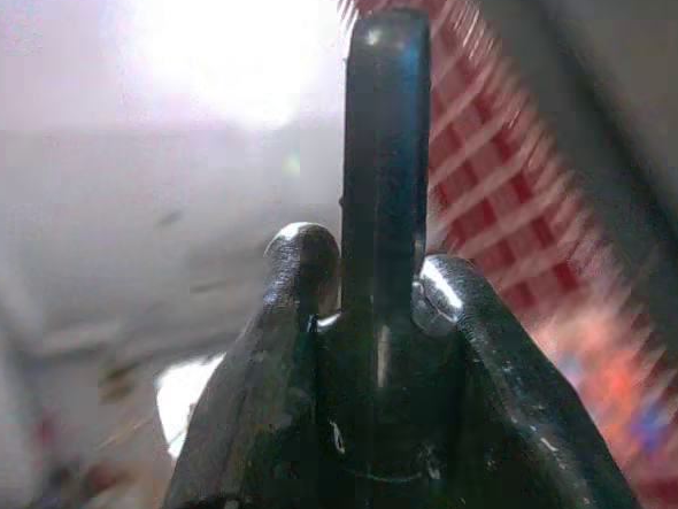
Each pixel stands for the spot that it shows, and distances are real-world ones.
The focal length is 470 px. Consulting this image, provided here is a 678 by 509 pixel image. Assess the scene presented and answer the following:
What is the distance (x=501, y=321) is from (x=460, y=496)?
2.6cm

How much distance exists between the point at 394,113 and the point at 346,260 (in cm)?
2.2

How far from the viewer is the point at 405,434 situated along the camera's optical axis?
0.066 meters

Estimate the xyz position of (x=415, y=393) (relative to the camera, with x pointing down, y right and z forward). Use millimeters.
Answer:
(20, 11, 66)

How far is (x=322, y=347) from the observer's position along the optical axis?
0.070 meters

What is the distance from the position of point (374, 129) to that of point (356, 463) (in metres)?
0.048

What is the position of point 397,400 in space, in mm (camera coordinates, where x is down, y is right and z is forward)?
(21, 8, 66)

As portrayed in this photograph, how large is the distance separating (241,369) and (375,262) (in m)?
0.023

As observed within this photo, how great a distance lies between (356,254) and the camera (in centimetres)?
6.8

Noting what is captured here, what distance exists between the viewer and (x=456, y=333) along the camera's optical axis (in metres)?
0.068

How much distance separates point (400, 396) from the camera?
6.6 cm

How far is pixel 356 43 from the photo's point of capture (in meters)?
0.064

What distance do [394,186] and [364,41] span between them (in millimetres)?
20

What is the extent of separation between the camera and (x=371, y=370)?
0.066 meters

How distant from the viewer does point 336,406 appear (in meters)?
0.068

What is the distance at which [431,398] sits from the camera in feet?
0.216

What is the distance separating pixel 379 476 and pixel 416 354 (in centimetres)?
1.9

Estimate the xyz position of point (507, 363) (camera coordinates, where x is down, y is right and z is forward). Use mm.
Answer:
(14, 22, 61)
